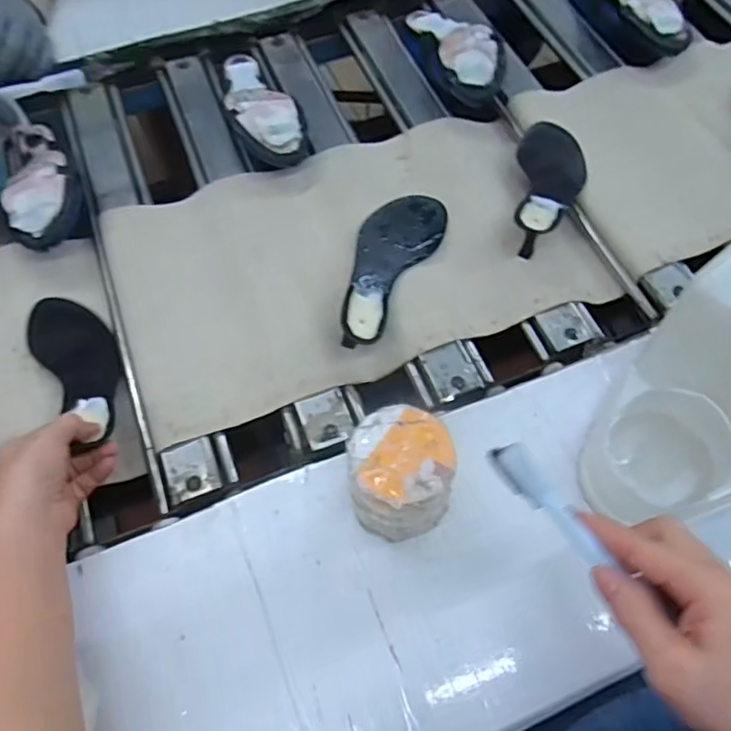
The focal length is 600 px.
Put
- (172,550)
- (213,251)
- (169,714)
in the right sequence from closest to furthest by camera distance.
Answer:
(169,714)
(172,550)
(213,251)

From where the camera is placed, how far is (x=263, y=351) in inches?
23.96

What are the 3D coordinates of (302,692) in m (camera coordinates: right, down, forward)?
(-0.045, 0.232, 0.426)

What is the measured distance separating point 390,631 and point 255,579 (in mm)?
110

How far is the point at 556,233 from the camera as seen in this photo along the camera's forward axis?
2.258 ft

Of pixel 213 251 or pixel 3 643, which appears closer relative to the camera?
pixel 3 643

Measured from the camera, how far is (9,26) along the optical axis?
2.337 feet

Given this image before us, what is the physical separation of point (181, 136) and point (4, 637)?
2.005 feet

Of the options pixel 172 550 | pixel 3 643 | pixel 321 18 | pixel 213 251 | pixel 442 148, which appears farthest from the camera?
pixel 321 18

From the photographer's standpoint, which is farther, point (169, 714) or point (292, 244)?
point (292, 244)

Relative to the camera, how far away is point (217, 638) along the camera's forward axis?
17.51 inches

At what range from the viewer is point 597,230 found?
692mm

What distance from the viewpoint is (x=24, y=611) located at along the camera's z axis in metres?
0.366

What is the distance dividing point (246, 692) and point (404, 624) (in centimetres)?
12.2

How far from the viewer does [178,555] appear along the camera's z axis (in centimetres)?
47.8

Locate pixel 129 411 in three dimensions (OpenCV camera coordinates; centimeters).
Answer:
(-23.5, 4.6, 59.9)

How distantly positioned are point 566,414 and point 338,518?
22.1 centimetres

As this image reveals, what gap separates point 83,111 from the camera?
78.1 cm

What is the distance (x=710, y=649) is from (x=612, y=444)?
189mm

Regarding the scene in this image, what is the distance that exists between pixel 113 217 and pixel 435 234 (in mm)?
370

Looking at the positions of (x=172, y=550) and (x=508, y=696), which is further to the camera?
(x=172, y=550)

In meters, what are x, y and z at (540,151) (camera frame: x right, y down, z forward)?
(0.208, -0.256, 0.717)

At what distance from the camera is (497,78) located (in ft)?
2.428
